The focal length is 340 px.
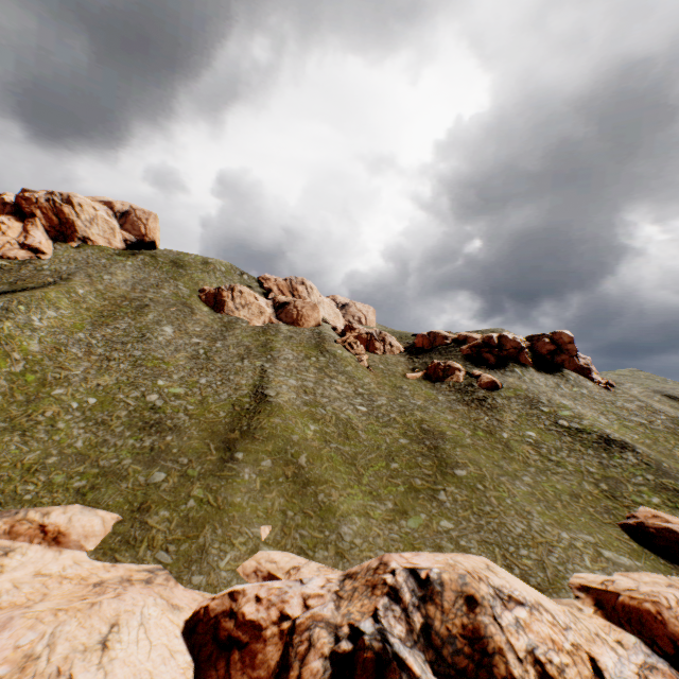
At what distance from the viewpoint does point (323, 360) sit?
54531 millimetres

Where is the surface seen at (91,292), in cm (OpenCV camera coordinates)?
(-4161, -793, 5703)

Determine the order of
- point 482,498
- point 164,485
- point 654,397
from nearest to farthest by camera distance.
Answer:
point 164,485 → point 482,498 → point 654,397

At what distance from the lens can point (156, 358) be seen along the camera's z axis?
45812 millimetres

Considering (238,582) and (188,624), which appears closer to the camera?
(188,624)

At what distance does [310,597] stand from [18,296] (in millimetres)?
53143

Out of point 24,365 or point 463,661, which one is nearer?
point 463,661

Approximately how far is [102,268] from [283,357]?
43.0 m

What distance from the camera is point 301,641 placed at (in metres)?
13.8

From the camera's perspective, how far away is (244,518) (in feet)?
81.6

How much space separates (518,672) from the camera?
1276cm

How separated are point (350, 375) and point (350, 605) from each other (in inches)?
1494

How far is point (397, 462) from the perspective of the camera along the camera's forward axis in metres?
33.8

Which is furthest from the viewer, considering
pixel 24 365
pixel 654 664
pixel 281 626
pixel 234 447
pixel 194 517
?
pixel 24 365

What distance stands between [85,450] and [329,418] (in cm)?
2337

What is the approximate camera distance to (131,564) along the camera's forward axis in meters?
20.5

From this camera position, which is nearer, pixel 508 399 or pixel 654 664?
pixel 654 664

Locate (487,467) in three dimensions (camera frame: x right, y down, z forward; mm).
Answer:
(14604, 12615, 33500)

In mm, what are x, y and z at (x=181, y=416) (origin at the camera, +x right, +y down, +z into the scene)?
(-16764, 8185, 36125)

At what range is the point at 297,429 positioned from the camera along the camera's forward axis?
3566 centimetres

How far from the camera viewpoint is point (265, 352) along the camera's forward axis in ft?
174

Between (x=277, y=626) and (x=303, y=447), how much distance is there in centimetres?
1884

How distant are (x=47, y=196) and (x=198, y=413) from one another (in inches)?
2616
